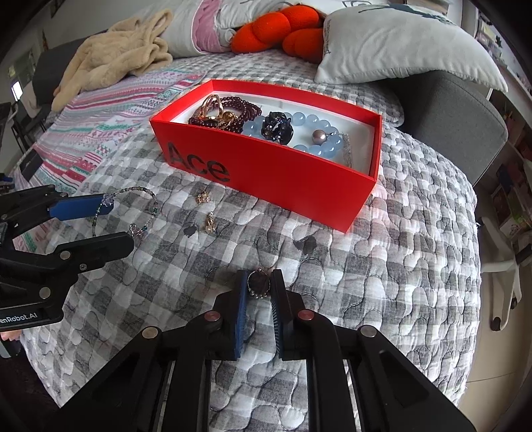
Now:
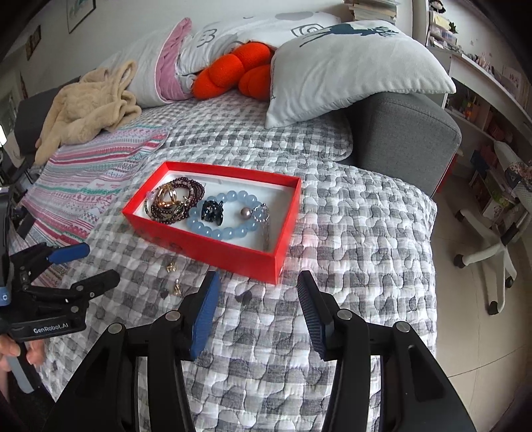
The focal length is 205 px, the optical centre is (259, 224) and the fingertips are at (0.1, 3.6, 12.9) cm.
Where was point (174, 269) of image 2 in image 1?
[208, 199]
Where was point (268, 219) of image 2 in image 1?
[348, 146]
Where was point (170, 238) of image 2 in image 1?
[214, 154]
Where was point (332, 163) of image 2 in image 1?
[389, 126]
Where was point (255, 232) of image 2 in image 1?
[334, 157]
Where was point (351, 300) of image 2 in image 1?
[422, 266]
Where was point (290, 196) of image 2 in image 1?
[369, 132]
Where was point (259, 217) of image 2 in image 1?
[337, 143]
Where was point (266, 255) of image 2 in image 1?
[361, 175]
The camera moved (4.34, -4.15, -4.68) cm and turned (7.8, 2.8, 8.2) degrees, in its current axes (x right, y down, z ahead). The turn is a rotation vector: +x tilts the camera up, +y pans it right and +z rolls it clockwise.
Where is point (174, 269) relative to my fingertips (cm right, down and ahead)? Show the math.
In image 1: (208, 199)
Lens distortion: too large to triangulate
Estimated depth ≈ 21.0 cm
Right of the camera ≈ -9.5 cm
Down from the camera ≈ 5.0 cm
Offset = (right, down, depth) - fingertips = (-9.5, 5.0, 21.0) - (0.1, 3.6, 12.9) = (-9.6, 1.4, 8.1) cm
Between the fingers? no
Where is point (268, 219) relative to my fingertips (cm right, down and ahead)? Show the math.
In image 1: (348, 146)
Lens distortion: too large to triangulate
Estimated depth ≈ 18.9 cm
Right of the camera = (x - centre x) * depth / focal length = (268 - 259) * 18.9 / 205 = 0.8 cm
Down from the camera = (y - centre y) * depth / focal length = (219 - 224) * 18.9 / 205 = -0.5 cm
Offset = (right, down, depth) - fingertips = (0.8, -0.5, 18.9) - (0.1, 3.6, 12.9) = (0.7, -4.1, 6.0) cm
Between the fingers? no
